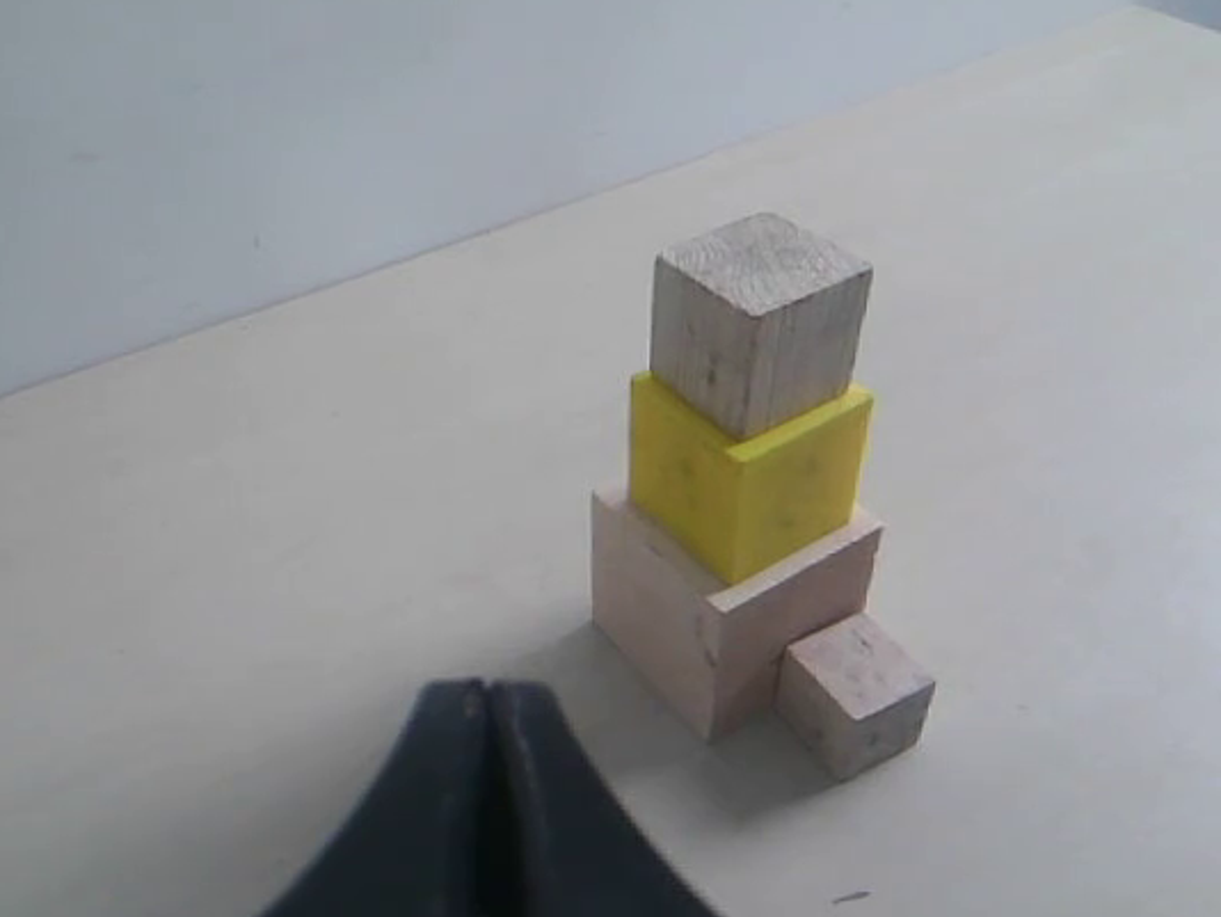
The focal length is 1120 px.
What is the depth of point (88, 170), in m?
0.547
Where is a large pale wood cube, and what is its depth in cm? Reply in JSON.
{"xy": [705, 641], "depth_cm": 38.4}
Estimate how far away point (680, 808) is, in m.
0.397
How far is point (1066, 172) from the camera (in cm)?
71.7
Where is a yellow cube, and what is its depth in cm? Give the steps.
Pixel: (755, 499)
Endpoints: (633, 475), (856, 490)
Size in the image = √((856 − 633)² + (490 − 475)²) = 224 px
Actual size ≈ 7.4 cm
Depth = focal length × actual size / size in the image = 1120 × 7.4 / 224 = 37.0 cm
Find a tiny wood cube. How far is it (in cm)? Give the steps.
Pixel: (851, 694)
Endpoints: (806, 639), (902, 749)
Size in the image = √((902 − 806)² + (749 − 639)²) = 146 px
Actual size ≈ 5.2 cm
Depth = focal length × actual size / size in the image = 1120 × 5.2 / 146 = 39.9 cm
